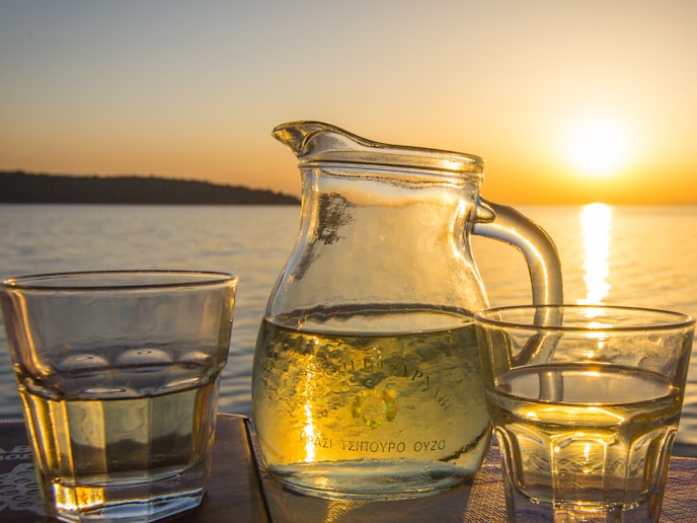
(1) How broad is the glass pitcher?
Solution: ~10.6 cm
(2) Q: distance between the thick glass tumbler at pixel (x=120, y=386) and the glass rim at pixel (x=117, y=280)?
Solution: ~5.3 cm
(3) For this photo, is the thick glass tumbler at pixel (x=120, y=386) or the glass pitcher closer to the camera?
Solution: the thick glass tumbler
